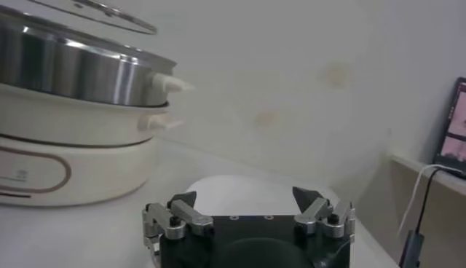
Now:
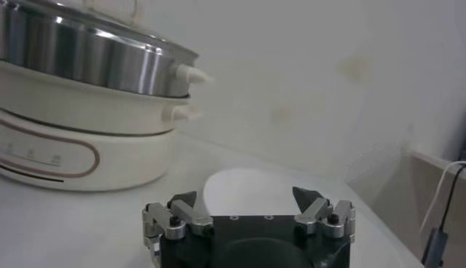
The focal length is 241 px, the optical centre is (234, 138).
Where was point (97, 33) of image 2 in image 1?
[68, 43]
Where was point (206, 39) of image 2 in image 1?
[188, 46]
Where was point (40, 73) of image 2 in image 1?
[4, 84]
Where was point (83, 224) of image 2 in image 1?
[53, 242]
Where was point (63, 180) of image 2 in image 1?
[31, 196]
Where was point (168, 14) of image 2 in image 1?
[149, 20]
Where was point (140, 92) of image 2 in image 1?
[116, 103]
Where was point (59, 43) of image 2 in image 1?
[25, 53]
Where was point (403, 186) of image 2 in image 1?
[383, 189]
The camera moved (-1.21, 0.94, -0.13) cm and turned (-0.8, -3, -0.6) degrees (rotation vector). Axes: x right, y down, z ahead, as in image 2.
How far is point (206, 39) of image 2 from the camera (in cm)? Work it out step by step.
Same point in image 1: (188, 46)
Lens distortion: small
With the camera's turn undone = (188, 46) rotated by (0.8, 3, 0.6) degrees = (202, 43)
Disparity in x = 202 - 206 = -4 px, too small to triangulate
Estimated depth ~ 67.6 cm
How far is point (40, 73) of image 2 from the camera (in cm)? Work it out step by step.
Same point in image 1: (4, 84)
Lens distortion: small
With the camera's turn undone = (4, 84) rotated by (0.8, 3, 0.6) degrees = (27, 81)
Disparity in x = 27 - 40 = -13 px
Pixels from centre = 27 - 234 = -207 px
Depth = (focal length * move right - pixels from centre * move ahead) / disparity = (241 * (-1.21) - (-207) * (-0.13)) / (-13) = (-291.61 - 26.91) / (-13) = -318.52 / (-13) = 24.5 cm
